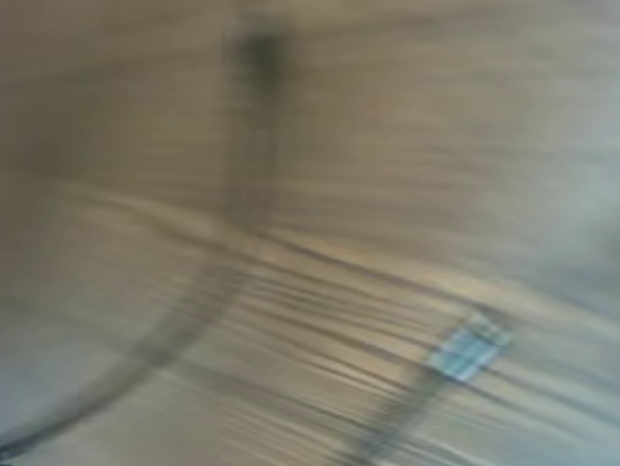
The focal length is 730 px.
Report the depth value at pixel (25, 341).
Approximately 43.5cm
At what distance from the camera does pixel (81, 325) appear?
Approximately 40.1cm
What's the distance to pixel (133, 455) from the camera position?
Approximately 38.7cm
